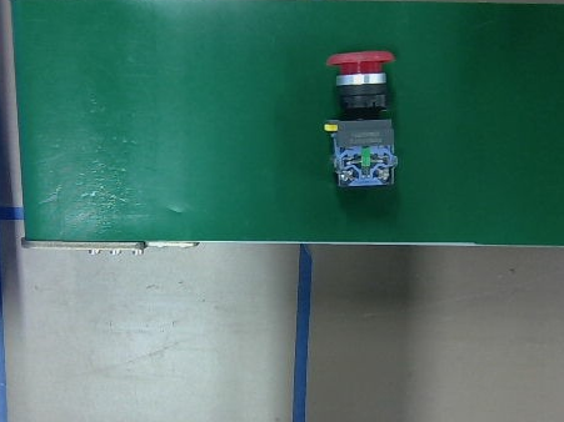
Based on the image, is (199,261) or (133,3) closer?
(133,3)

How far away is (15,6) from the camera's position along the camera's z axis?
358 mm

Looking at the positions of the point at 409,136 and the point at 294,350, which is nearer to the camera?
the point at 409,136

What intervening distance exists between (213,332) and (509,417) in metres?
0.250

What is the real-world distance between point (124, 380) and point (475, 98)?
0.334 meters

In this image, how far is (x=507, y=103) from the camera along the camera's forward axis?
1.212 feet

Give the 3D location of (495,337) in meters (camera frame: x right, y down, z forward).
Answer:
(0.169, 0.101, 0.456)

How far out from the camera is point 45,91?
0.365 metres

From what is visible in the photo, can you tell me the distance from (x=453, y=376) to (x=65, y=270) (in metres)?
0.317

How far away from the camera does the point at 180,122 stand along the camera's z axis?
0.368 metres

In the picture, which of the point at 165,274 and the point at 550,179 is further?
the point at 165,274

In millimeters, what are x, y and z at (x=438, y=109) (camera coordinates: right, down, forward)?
(98, -64, 369)

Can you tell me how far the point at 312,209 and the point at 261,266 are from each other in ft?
0.306

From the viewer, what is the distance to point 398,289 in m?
0.451

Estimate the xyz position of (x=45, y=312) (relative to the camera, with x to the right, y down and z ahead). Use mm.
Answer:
(-185, 80, 450)

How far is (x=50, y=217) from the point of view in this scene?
1.222ft

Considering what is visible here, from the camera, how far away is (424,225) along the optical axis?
375mm

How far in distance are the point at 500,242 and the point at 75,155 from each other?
0.913 ft

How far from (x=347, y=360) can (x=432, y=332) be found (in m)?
0.071

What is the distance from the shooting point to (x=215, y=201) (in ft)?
1.222

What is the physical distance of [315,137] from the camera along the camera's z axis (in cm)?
37.0
